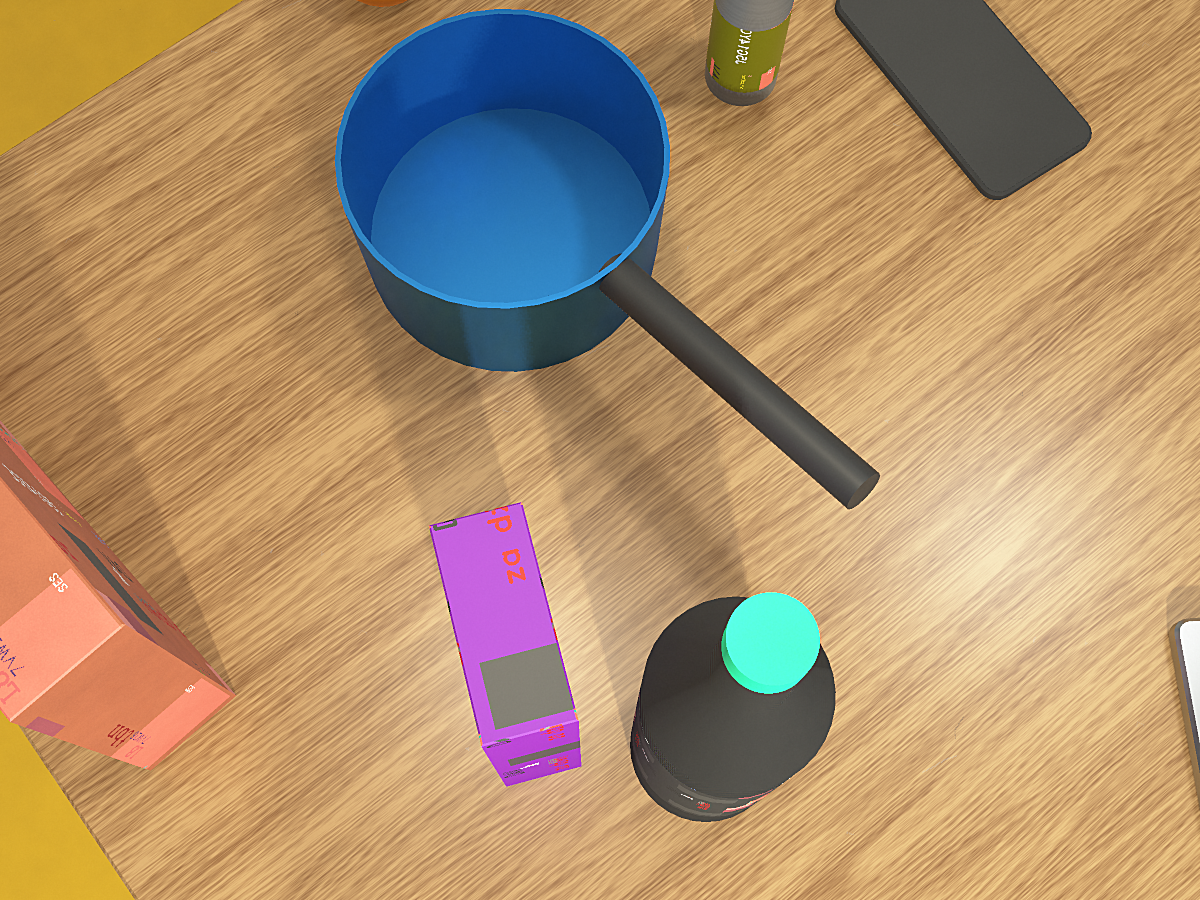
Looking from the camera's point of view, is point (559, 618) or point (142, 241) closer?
point (559, 618)

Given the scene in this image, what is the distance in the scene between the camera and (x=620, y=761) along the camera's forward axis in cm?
76.0

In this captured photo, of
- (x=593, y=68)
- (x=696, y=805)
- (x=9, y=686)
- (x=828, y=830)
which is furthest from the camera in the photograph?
(x=593, y=68)

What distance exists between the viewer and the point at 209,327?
830 mm

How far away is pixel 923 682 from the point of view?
77.3 centimetres

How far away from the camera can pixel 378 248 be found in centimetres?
84.1

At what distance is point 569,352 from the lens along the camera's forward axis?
813 millimetres

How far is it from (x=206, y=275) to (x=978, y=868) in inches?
20.49

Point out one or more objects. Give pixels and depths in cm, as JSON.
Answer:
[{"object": "pot", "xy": [535, 210], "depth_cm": 84.8}, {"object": "box", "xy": [507, 644], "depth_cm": 59.5}]

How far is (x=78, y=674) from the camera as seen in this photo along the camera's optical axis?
588 mm

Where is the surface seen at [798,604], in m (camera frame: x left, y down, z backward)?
(-0.064, 0.049, -0.479)

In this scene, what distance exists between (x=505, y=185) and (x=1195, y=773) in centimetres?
48.4

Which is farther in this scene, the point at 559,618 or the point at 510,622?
the point at 559,618

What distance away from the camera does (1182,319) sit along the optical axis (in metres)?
0.835

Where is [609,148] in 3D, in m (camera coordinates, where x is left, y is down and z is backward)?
(-0.005, -0.174, -0.861)

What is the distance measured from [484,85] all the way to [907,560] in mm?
353

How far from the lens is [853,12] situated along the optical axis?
2.900 feet

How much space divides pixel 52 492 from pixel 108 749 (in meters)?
0.143
